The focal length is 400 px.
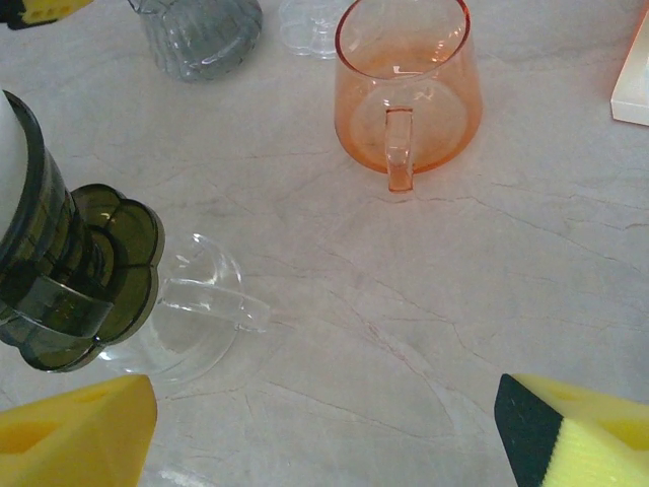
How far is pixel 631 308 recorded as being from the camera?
22.4cm

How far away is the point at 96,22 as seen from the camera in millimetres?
444

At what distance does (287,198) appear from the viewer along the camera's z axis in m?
0.30

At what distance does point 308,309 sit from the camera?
0.883ft

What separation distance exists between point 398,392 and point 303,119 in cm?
21.9

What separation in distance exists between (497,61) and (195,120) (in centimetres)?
25.4

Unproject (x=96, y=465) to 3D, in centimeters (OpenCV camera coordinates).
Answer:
(-4.0, 4.0, 7.1)

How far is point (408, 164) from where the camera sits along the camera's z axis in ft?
0.73

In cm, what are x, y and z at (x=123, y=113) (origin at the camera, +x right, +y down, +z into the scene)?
(-18.9, -12.7, 38.1)

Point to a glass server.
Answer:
(189, 326)

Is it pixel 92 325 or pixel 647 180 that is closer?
pixel 92 325

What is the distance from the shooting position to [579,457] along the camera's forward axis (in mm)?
65

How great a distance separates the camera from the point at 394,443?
9.01 inches

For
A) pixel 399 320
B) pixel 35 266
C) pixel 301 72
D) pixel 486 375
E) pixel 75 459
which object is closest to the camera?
pixel 75 459

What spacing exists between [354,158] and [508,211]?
4.35 inches

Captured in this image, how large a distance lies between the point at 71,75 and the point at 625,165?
508mm

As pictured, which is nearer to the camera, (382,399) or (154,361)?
(382,399)

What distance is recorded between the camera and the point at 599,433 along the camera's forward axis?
6.4 cm
